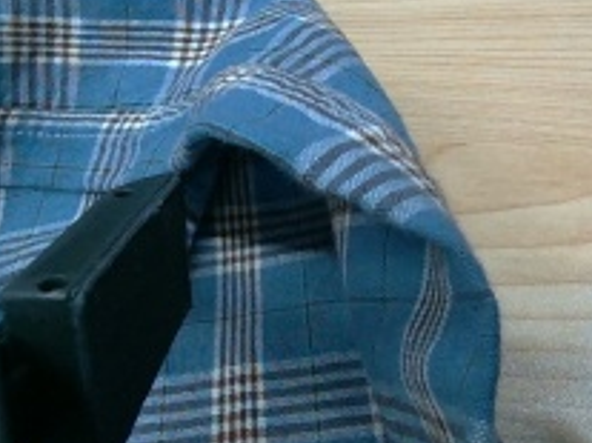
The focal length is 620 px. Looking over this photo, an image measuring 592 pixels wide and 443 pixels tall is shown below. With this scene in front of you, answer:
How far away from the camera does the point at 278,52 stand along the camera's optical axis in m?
0.111

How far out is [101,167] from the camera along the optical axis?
151 mm

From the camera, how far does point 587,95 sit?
0.563 ft

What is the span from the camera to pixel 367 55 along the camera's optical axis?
20.6 centimetres

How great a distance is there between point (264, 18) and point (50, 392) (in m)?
0.097

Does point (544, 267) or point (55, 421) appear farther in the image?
point (544, 267)

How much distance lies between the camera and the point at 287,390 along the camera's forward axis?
0.132 m

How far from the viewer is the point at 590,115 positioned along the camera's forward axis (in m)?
0.166

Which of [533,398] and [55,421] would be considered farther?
[533,398]

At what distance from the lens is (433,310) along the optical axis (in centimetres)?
8.5

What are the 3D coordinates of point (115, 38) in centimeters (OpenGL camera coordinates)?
(-4.5, 4.6, -15.7)

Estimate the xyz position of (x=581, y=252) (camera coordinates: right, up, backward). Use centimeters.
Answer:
(6.7, -0.7, -14.1)

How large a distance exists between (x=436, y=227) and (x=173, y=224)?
3.9 centimetres

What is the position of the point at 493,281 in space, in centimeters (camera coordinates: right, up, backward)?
(4.6, -1.4, -14.2)

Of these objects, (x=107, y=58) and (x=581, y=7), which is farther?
(x=581, y=7)

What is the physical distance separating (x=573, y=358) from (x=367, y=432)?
0.046 metres

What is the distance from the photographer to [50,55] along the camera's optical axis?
15.8cm

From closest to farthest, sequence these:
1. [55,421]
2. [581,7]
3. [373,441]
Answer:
[55,421], [373,441], [581,7]

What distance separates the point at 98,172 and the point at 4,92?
3.2cm

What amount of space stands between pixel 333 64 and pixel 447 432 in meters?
0.060

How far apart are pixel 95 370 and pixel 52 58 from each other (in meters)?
0.112

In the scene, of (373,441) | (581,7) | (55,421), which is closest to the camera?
(55,421)

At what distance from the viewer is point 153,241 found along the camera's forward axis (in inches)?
3.41
